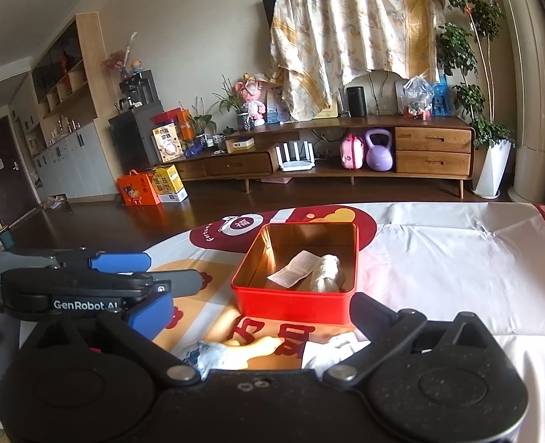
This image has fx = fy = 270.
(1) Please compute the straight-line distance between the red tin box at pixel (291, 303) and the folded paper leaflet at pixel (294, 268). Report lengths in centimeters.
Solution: The distance is about 11.8 centimeters.
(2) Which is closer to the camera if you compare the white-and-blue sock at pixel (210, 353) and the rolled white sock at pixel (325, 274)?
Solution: The white-and-blue sock, by the look of it.
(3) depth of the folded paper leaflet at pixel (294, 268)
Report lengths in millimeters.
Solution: Estimated at 478 millimeters.
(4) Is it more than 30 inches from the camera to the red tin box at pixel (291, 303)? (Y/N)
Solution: N
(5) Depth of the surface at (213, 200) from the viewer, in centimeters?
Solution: Somewhere near 213.3 centimeters.
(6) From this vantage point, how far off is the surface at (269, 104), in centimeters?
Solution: The camera is 196.4 centimeters from the surface at (269, 104).
